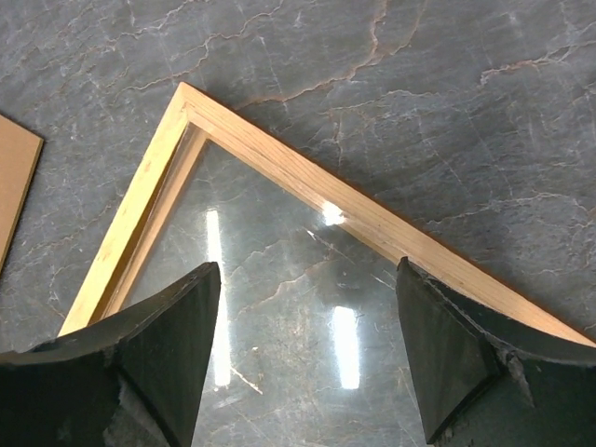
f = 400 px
Relative to the camera, pixel (204, 332) sits at a depth of 12.5 centimetres.
The photo places pixel (421, 100) at a depth of 17.9 centimetres.
From the camera's viewpoint, the closer of pixel (538, 191) and pixel (180, 218) is pixel (538, 191).
